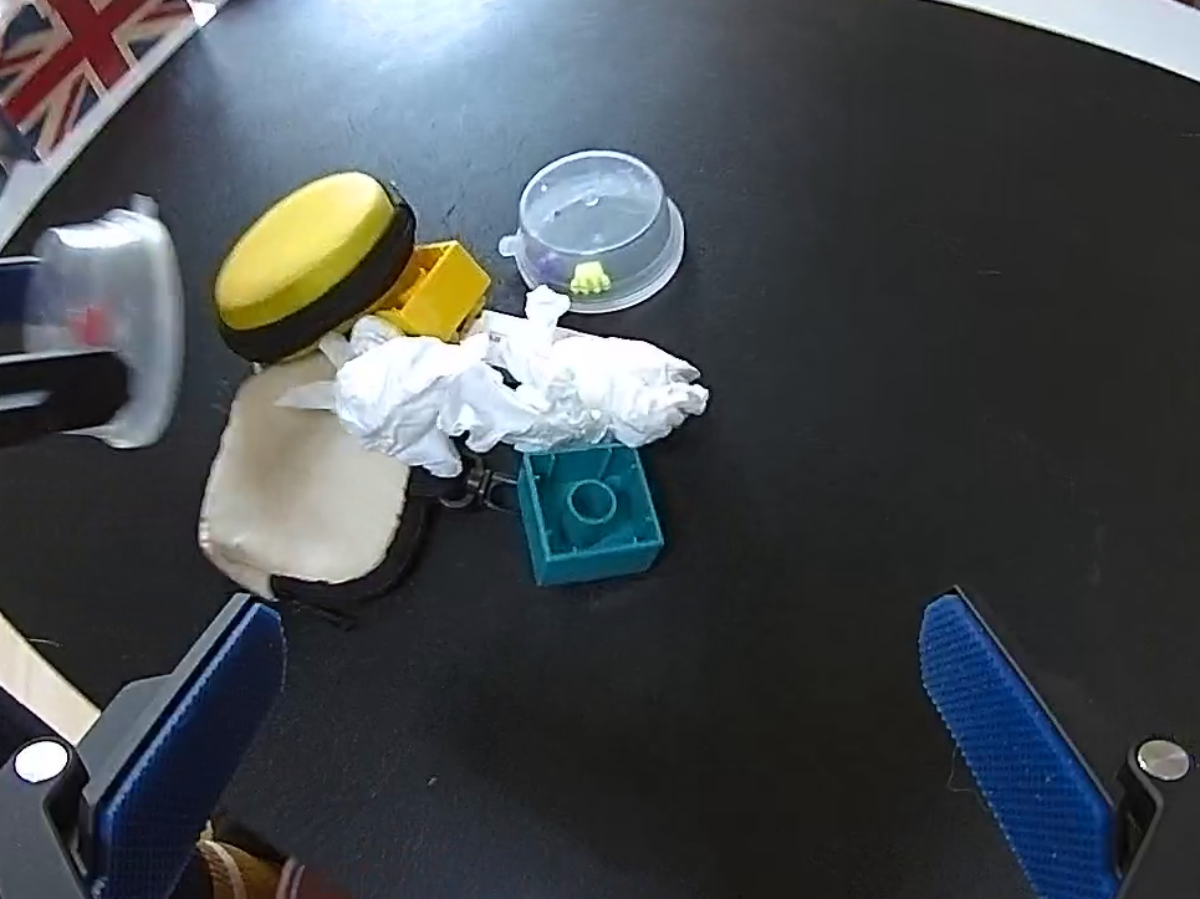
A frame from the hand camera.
The real-world width of the teal toy block is close to 3.4 cm.
In camera coordinates, the teal toy block has a depth of 20.0 cm.
